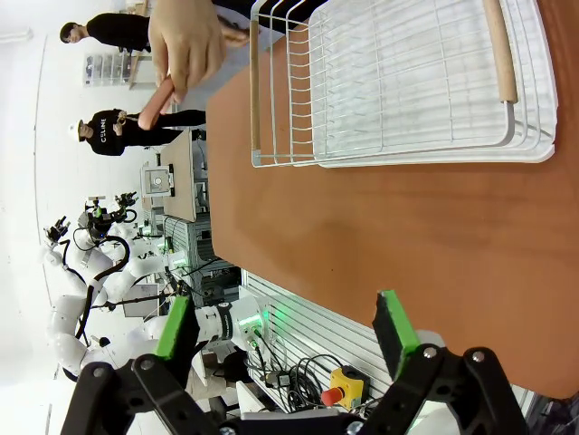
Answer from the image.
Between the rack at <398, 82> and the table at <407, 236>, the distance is 22.9 centimetres.
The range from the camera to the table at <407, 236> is 45.4 centimetres.
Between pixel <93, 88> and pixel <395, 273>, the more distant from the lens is pixel <93, 88>.
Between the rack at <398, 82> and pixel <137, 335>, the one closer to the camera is the rack at <398, 82>.
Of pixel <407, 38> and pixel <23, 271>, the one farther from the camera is pixel <23, 271>.
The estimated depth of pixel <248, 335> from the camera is 107.4 centimetres.
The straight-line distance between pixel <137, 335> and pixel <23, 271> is 387.1 centimetres.
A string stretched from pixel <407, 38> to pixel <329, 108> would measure 21.2 centimetres.
